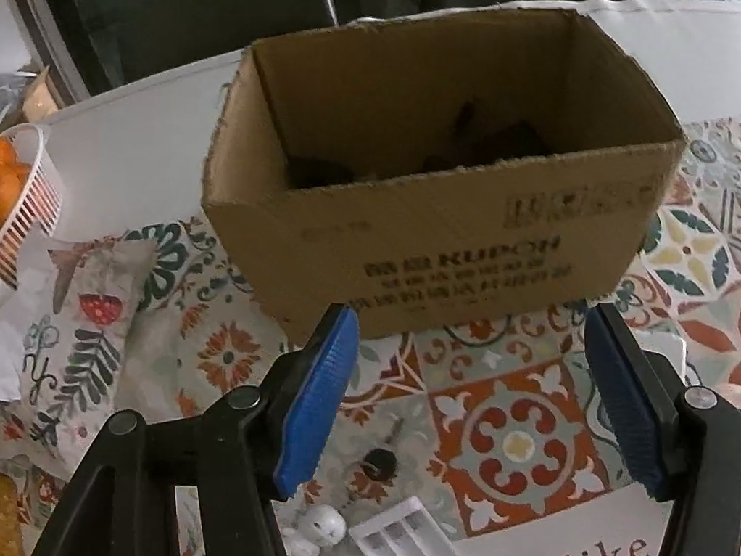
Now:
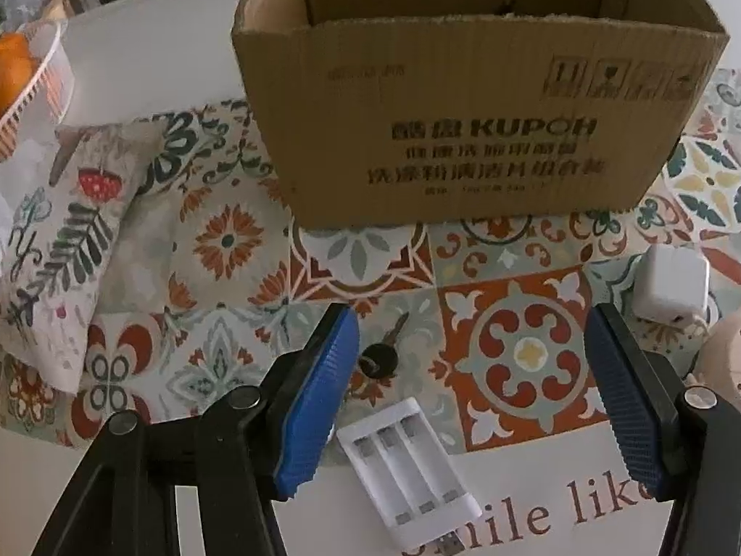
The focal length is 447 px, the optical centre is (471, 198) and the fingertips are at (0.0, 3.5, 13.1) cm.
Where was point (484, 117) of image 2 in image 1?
[450, 251]
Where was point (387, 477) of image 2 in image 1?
out of view
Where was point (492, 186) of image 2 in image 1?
[468, 300]
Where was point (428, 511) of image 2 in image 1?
out of view
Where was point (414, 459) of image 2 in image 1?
[420, 548]
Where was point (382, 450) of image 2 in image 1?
[391, 542]
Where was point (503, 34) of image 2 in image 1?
[458, 185]
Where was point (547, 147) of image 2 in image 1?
[516, 265]
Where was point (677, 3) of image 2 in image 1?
[637, 96]
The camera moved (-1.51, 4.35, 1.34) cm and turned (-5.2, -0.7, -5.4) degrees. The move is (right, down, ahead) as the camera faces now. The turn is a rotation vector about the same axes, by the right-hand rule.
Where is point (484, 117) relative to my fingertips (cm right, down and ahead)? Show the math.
Match in image 1: (450, 251)
Lens distortion: small
Corrected for the turn = (450, 251) rotated by (5.2, 0.7, 5.4) degrees = (453, 208)
Disparity in y = 208 − 117 = 91 px
Pixels from centre = 208 − 198 = 10 px
Depth = (focal length × move down − pixels from centre × move ahead) ÷ disparity = (447 × 4.35 − 10 × 1.34) ÷ 91 = (1944.45 − 13.4) ÷ 91 = 1931.05 ÷ 91 = 21.2 cm
Right of the camera = (x − centre x) × depth ÷ focal length = (484 − 471) × 21.2 ÷ 447 = 0.6 cm
Down from the camera = (y − centre y) × depth ÷ focal length = (117 − 198) × 21.2 ÷ 447 = -3.8 cm
Offset = (right, down, depth) − fingertips = (0.6, -3.8, 21.2) − (0.0, 3.5, 13.1) = (0.6, -7.3, 8.1) cm
Between the fingers? no
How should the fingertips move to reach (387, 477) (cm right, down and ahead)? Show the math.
Match in image 1: out of view, so can't triangulate
Depth ≈ 19.4 cm
Right of the camera ≈ -4.3 cm
Down from the camera ≈ 14.3 cm
Offset = (right, down, depth) − fingertips = (-4.3, 14.3, 19.4) − (0.0, 3.5, 13.1) = (-4.3, 10.8, 6.3) cm
Between the fingers? no
